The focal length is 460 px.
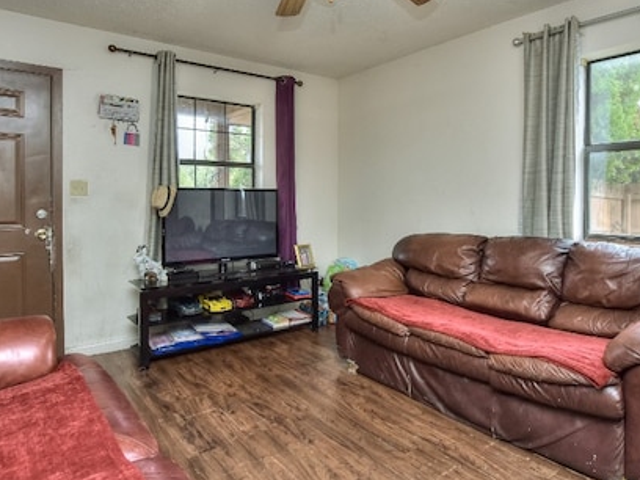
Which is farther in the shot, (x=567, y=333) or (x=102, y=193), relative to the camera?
(x=102, y=193)

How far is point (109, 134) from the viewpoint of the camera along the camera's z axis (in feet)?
12.4

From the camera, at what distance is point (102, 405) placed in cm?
157

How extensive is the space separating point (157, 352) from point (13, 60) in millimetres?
2273

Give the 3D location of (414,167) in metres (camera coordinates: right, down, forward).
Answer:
(0.86, -0.66, 4.02)

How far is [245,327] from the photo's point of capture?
406 centimetres

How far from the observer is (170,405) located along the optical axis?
2817 millimetres

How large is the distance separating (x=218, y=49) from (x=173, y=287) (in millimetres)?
2073

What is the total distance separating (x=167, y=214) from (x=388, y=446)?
2.40 m

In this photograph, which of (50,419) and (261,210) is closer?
(50,419)

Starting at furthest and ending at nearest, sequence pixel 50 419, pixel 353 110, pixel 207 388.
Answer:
pixel 353 110 > pixel 207 388 > pixel 50 419

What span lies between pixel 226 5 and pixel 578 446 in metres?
3.22

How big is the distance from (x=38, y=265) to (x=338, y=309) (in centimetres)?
219

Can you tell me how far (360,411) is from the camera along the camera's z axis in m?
2.62

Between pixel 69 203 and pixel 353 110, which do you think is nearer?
pixel 69 203

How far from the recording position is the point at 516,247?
2874 mm

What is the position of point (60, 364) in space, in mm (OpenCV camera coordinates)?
(-980, 472, 1922)

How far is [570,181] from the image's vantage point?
110 inches

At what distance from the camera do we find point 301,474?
81.5 inches

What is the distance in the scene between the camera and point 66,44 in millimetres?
3567

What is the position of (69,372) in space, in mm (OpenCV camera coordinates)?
(-897, 476, 1823)

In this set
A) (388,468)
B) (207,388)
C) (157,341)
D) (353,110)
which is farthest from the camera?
(353,110)

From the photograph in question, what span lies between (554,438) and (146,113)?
3.64m
